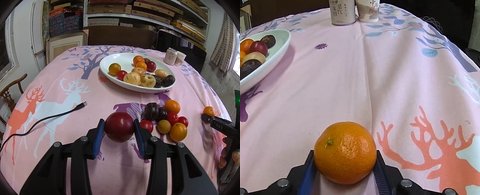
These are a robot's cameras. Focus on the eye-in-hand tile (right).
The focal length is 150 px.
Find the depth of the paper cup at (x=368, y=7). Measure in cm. about 34.5 cm
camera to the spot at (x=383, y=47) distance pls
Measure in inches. about 10.3 in
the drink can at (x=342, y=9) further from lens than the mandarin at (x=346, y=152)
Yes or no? yes
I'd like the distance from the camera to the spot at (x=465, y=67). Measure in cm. about 21.7 cm
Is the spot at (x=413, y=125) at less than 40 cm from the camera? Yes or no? yes
